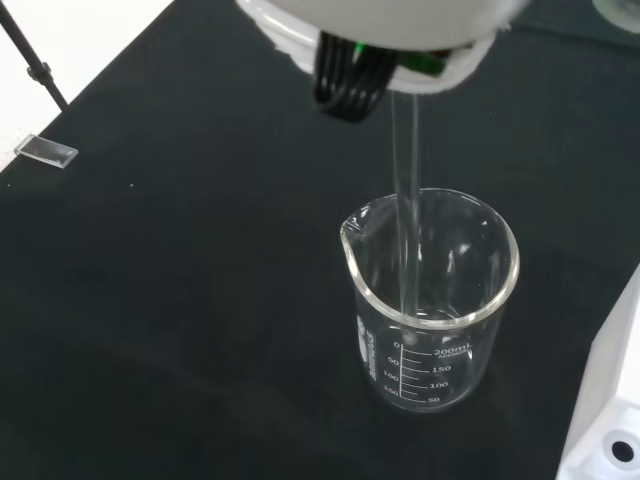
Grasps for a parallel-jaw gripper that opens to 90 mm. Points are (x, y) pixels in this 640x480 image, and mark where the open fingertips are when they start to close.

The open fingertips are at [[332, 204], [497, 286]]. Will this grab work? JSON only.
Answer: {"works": false, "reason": "finger_hits_object"}

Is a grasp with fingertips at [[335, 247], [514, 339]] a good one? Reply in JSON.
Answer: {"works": true}

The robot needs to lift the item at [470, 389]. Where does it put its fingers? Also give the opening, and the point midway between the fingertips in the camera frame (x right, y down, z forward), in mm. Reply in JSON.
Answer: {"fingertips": [[322, 279], [530, 300]], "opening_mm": 90, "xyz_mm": [44, 22, 268]}

